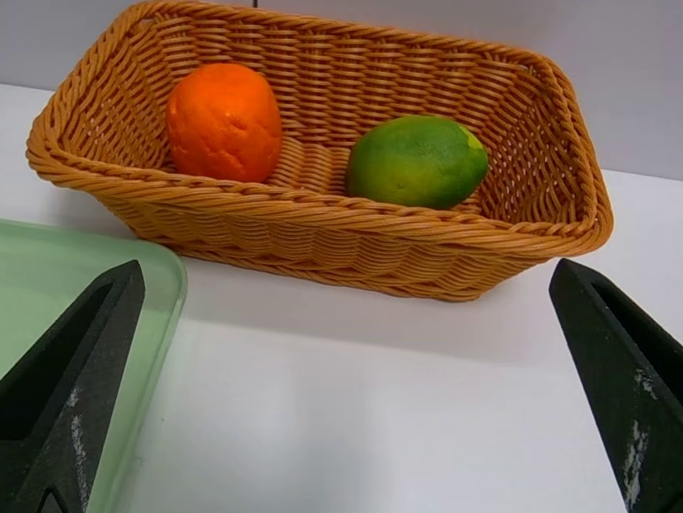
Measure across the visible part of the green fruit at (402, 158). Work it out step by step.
Actual size ≈ 8.2 cm
Edges: (351, 154), (487, 167)
Apparent size = √((487 - 351)² + (167 - 154)²) = 137 px
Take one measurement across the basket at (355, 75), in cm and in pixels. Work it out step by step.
Actual size ≈ 29.4 cm
Edges: (43, 111), (605, 192)
Apparent size = √((605 - 43)² + (192 - 111)²) = 568 px
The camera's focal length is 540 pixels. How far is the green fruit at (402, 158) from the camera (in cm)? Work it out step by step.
Depth = focal length · actual size / apparent size = 540 · 8.2 / 137 = 32.3 cm
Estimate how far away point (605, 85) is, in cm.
39.4
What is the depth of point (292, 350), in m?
0.311
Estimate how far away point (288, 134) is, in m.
0.415
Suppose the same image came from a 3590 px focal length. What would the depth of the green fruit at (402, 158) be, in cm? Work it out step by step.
Depth = focal length · actual size / apparent size = 3590 · 8.2 / 137 = 214.9 cm
